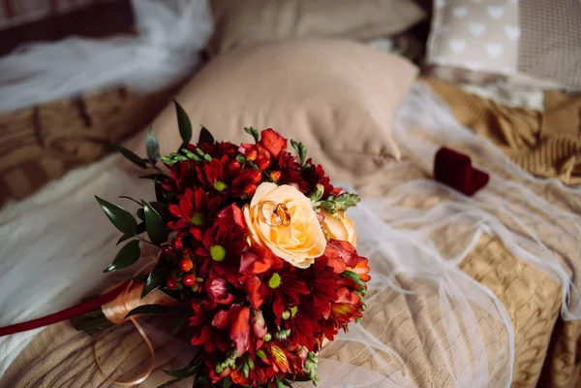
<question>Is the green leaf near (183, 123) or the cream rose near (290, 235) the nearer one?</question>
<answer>cream rose</answer>
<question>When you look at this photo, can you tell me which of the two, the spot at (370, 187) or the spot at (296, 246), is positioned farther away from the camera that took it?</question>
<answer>spot at (370, 187)</answer>
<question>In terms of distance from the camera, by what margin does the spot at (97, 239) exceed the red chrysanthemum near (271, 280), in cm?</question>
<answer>22.6</answer>
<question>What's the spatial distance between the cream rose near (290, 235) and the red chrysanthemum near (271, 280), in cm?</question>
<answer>4.3</answer>
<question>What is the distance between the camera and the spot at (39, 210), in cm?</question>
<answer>82.5</answer>
